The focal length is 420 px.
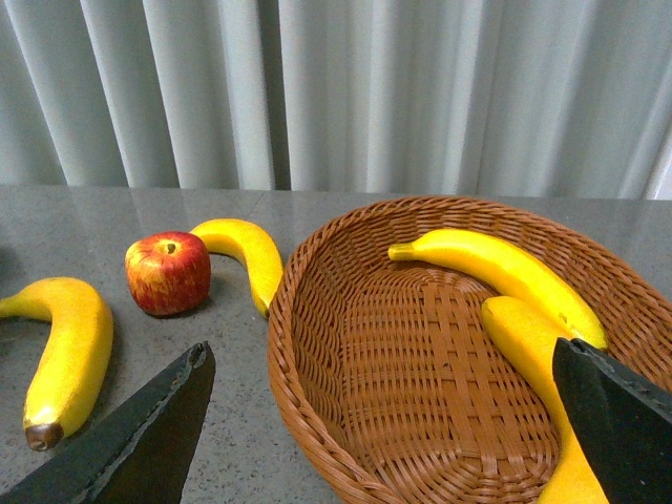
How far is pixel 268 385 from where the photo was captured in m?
0.30

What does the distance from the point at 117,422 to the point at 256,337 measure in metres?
0.27

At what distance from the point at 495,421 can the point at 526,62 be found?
48.3cm

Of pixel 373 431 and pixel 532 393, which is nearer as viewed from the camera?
pixel 373 431

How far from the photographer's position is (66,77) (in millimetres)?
579

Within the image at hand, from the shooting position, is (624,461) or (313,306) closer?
(624,461)

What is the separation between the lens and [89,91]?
23.62 inches

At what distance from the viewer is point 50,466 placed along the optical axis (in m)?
0.07

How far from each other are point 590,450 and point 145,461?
9.0 cm

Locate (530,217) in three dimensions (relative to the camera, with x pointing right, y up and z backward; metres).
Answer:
(0.177, 0.036, -0.381)

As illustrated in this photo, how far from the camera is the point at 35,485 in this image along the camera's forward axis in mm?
63

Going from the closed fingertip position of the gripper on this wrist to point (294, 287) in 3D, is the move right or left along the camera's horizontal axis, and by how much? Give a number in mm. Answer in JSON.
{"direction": "left", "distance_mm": 38}

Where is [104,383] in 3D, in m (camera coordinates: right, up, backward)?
(-0.168, -0.092, -0.300)

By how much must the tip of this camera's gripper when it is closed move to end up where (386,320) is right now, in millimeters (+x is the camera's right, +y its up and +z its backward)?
(33, -30, -243)

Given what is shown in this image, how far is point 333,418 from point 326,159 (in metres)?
0.46

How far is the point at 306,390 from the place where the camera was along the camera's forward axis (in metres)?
0.23

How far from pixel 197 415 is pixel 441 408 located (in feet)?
0.69

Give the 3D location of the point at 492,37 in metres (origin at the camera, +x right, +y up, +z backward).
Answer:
(0.196, 0.277, -0.521)

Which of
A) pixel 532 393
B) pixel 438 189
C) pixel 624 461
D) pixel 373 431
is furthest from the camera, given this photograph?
pixel 438 189

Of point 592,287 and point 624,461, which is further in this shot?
point 592,287

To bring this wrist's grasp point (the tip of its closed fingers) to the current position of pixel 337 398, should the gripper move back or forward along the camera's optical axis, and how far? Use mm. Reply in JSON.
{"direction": "forward", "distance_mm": 170}

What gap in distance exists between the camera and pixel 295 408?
7.73 inches

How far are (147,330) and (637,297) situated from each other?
1.227ft

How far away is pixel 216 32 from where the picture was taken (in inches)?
22.00

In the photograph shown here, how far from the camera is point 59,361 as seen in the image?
0.27m

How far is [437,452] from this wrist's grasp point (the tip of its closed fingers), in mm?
175

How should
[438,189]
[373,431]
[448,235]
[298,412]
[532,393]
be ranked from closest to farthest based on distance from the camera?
[298,412] → [373,431] → [532,393] → [448,235] → [438,189]
